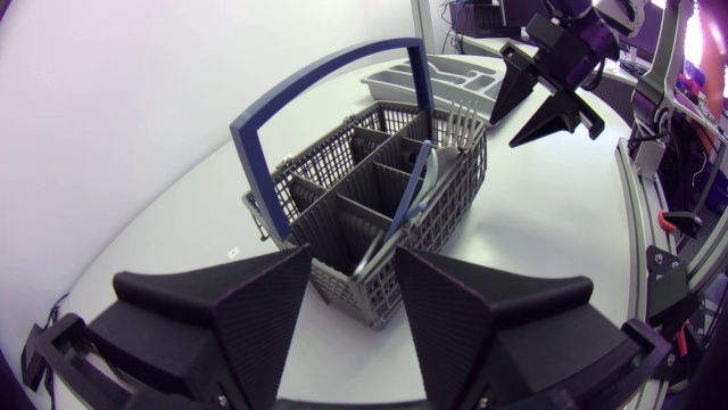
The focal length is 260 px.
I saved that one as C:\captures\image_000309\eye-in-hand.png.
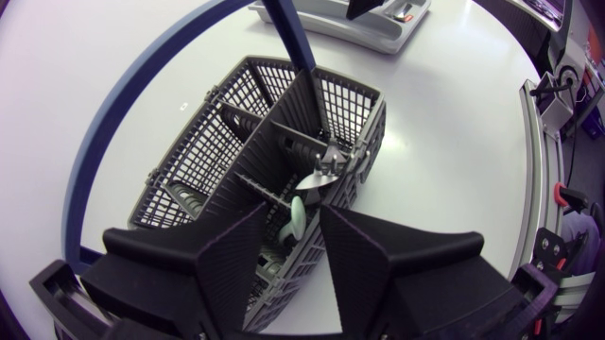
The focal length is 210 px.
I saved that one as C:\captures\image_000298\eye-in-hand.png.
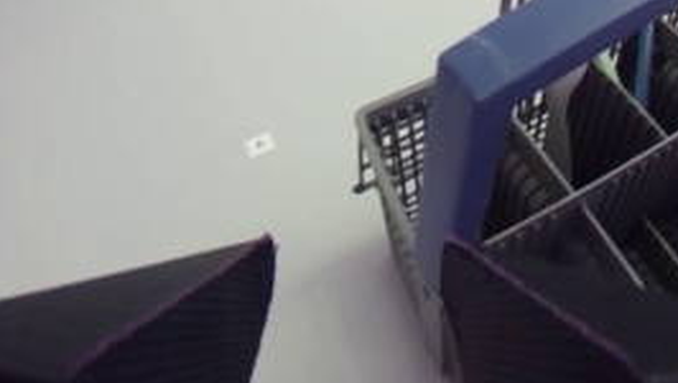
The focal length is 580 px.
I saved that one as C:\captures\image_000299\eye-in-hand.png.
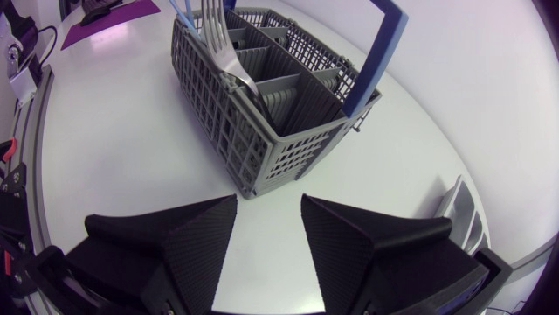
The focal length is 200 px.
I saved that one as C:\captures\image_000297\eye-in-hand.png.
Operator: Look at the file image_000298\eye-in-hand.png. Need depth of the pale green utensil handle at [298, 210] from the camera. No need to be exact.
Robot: 11cm.
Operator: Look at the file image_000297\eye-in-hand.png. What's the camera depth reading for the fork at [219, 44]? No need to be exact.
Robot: Around 12cm.
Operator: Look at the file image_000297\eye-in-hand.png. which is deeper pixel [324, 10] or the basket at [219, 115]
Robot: Pixel [324, 10], by depth.
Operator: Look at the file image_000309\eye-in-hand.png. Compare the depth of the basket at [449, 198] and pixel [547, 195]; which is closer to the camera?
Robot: It looks like the basket at [449, 198] is nearer.
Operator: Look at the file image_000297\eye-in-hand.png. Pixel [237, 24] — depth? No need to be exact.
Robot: Its depth is about 22cm.
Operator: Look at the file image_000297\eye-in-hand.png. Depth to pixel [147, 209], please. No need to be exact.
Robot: 17cm, roughly.
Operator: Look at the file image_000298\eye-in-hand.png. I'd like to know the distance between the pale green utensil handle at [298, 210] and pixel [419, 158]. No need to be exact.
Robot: Best guess: 20cm.
